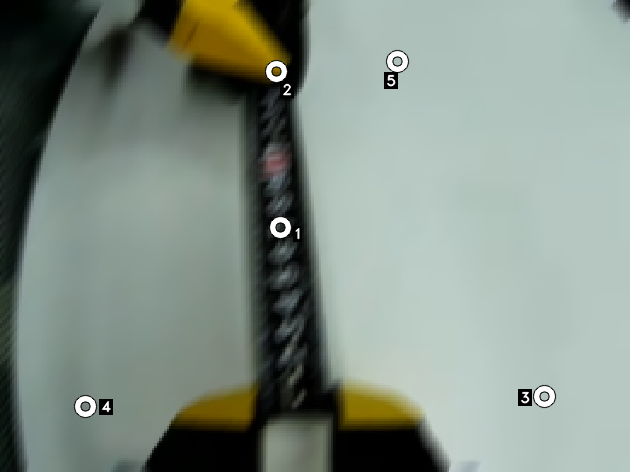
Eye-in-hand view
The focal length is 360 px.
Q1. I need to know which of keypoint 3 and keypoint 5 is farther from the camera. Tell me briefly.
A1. Probably keypoint 5.

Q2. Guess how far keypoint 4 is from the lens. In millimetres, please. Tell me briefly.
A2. Around 122 millimeters.

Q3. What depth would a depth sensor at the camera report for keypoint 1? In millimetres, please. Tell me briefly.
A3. Roughly 127 millimeters.

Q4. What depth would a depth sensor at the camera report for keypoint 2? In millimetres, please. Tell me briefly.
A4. Maybe 138 millimeters.

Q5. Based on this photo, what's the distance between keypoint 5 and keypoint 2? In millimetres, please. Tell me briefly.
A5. Just about 85 millimeters.

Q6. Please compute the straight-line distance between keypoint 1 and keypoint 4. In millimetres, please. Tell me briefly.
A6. Roughly 119 millimeters in a straight line.

